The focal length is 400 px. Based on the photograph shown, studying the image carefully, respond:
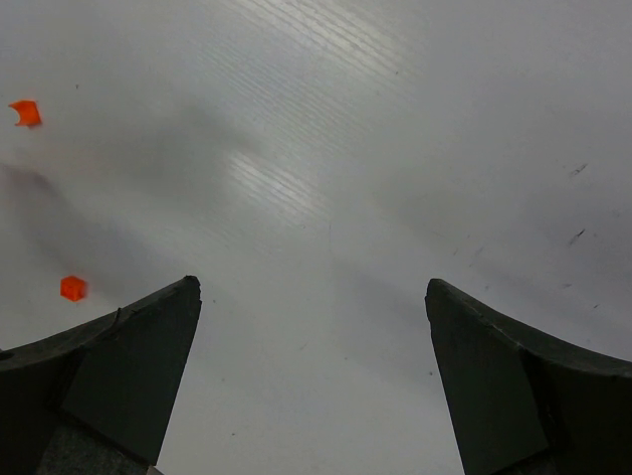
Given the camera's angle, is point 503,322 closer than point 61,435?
No

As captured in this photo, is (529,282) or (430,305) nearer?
(430,305)

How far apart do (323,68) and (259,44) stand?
0.043m

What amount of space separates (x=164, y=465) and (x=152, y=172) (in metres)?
0.271

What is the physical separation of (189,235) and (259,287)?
0.211 feet

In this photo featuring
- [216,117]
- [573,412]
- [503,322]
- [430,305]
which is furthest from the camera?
[216,117]

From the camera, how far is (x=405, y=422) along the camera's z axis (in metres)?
0.276

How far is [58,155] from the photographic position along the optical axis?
0.309m

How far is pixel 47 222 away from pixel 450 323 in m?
0.342

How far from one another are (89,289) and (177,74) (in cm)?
19.5

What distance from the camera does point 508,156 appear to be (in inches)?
8.39

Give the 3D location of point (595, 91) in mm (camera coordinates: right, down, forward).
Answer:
(141, -74, 193)

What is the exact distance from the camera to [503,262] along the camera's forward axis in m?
0.228

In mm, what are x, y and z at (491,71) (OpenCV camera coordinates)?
(93, -88, 206)

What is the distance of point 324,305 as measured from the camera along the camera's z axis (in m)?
0.272

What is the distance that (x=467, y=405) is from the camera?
0.104 meters

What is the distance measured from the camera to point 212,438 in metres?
0.337

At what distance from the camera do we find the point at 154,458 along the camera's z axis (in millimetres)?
114

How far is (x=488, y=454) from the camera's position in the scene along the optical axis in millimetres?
91

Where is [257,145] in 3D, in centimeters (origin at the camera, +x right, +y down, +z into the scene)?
(-3.8, -5.9, 25.7)

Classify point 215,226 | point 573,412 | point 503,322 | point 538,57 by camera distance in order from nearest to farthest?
1. point 573,412
2. point 503,322
3. point 538,57
4. point 215,226

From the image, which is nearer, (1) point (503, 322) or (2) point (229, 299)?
(1) point (503, 322)
